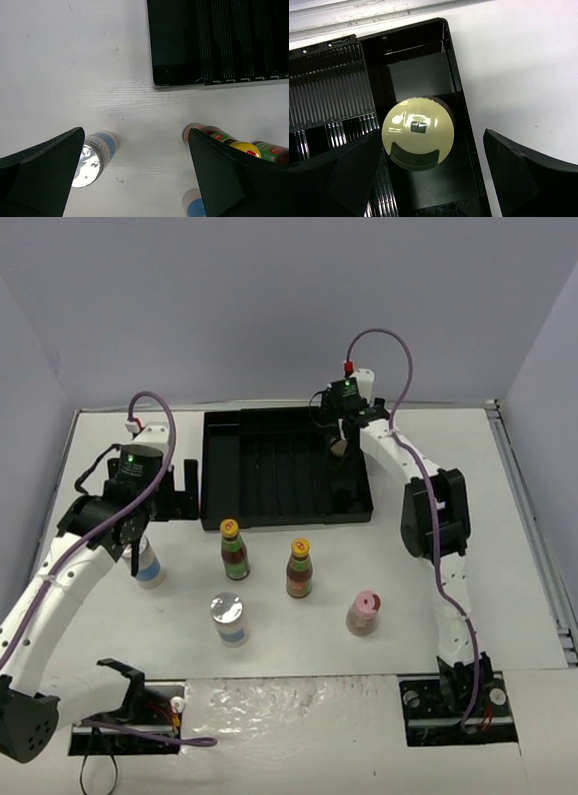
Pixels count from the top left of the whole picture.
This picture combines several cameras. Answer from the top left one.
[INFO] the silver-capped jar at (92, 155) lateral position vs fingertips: Left by 5.7 cm.
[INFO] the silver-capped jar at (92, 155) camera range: 22.0 cm.
